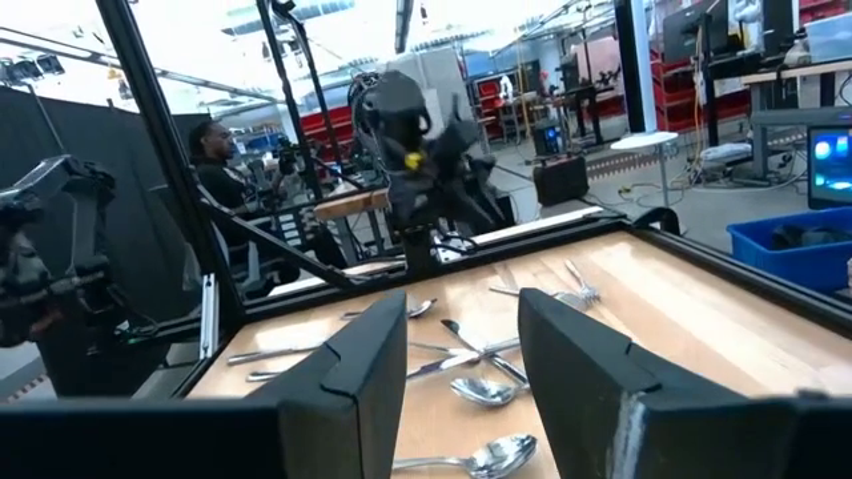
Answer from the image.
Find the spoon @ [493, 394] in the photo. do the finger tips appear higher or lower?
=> In the photo, the finger tips appear higher than the spoon @ [493, 394].
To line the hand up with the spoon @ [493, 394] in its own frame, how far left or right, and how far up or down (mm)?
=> It's 54 mm to the right and 228 mm down.
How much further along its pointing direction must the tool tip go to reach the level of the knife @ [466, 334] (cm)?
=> Roughly 37.1 cm ahead of the tips.
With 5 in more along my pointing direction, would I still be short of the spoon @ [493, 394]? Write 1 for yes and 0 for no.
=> 1
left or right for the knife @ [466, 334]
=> I'd say right.
